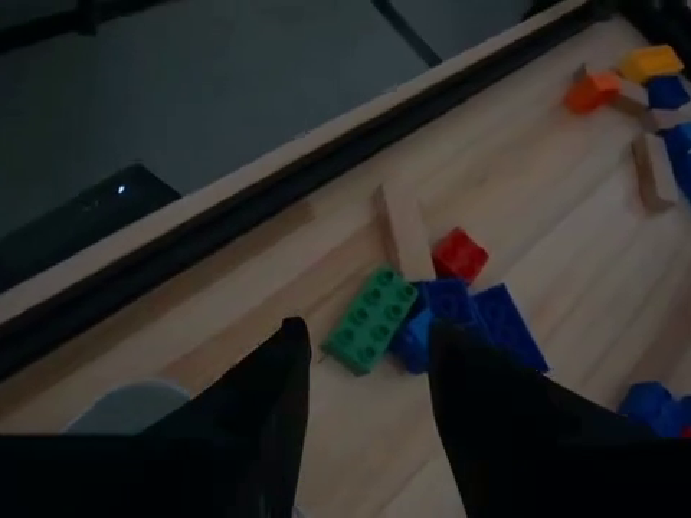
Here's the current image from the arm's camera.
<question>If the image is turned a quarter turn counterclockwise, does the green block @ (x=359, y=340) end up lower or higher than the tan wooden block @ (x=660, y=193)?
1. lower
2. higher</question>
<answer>1</answer>
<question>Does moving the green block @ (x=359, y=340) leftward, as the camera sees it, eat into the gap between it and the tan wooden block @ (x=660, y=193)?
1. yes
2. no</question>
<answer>2</answer>
